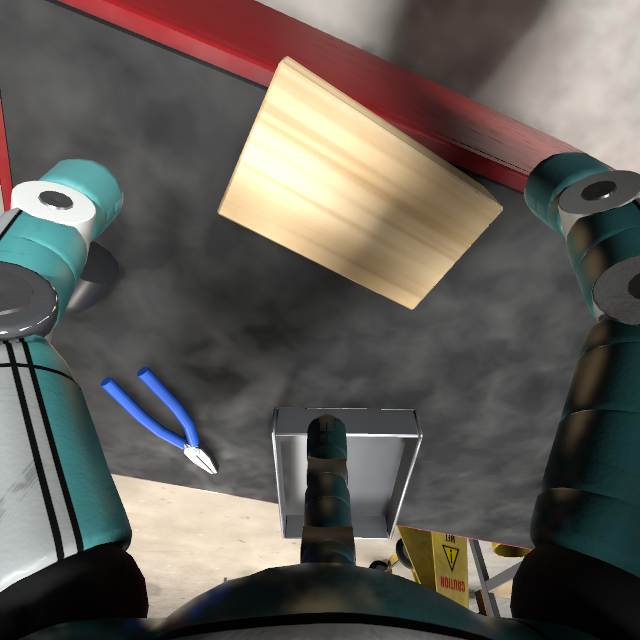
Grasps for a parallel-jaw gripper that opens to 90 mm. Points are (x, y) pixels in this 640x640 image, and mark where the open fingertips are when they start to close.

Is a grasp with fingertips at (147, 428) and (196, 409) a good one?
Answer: Yes

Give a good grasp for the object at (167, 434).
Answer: [[149, 435], [207, 413]]

